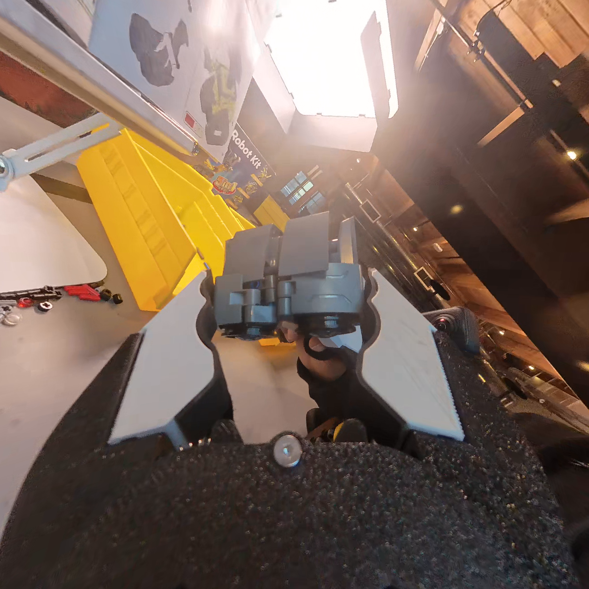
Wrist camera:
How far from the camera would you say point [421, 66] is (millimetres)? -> 2969 millimetres
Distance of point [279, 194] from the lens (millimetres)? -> 4318 millimetres
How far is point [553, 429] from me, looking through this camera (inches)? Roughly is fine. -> 12 inches
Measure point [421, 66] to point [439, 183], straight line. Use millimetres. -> 1403 millimetres
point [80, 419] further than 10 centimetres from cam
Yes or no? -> no
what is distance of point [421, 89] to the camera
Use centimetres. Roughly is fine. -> 318 centimetres
